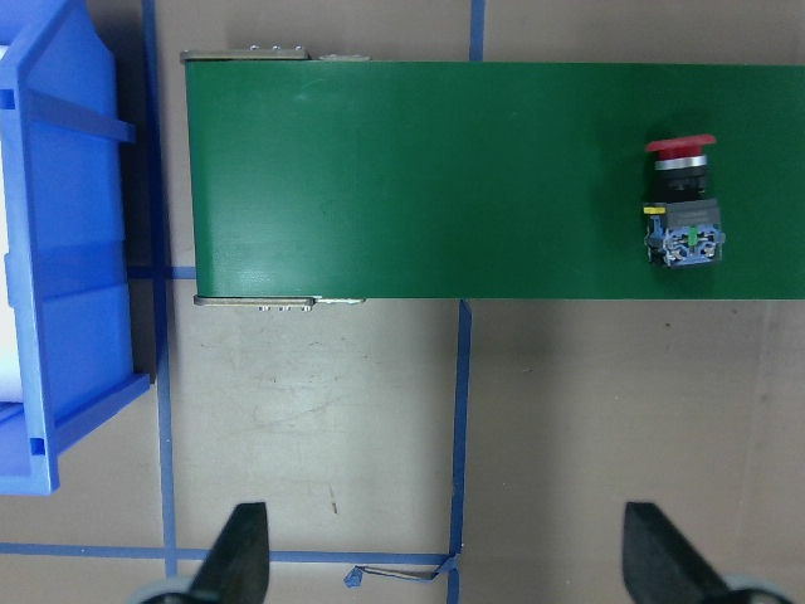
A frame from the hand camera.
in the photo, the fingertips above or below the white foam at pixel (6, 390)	below
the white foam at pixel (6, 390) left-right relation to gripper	left
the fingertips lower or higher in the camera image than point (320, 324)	lower
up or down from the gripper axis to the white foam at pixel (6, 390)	down
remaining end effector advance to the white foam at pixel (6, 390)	0.274 m
